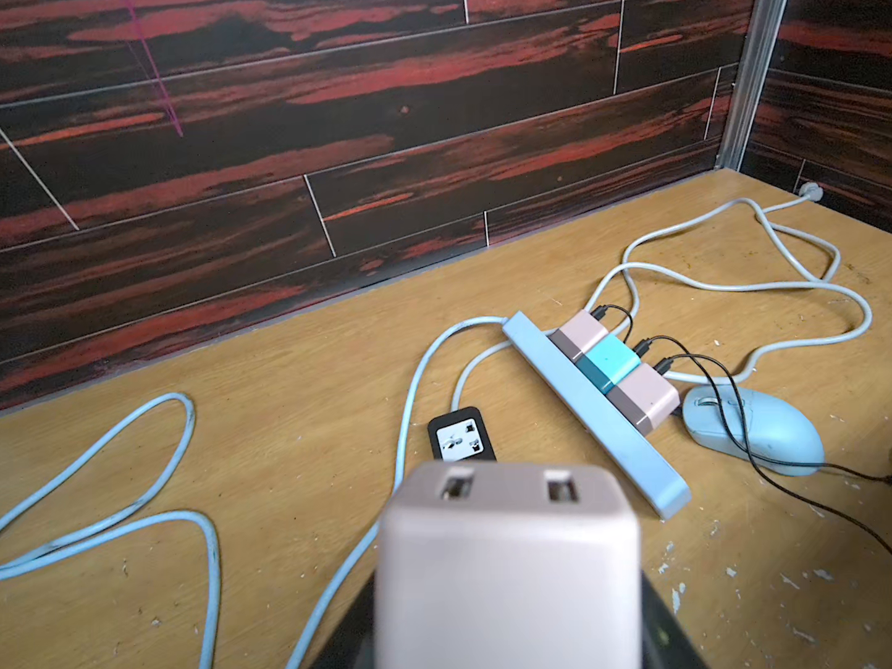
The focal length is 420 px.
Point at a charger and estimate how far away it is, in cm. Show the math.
Pixel: (507, 563)
Endpoints: (375, 574), (641, 574)
Apparent span = 641 − 375 = 266 px
Actual span ≈ 4.1 cm
Depth = focal length × actual span / apparent span = 420 × 4.1 / 266 = 6.5 cm
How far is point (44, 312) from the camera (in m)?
0.441
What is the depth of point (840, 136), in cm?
62.8
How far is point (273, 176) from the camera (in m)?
0.471
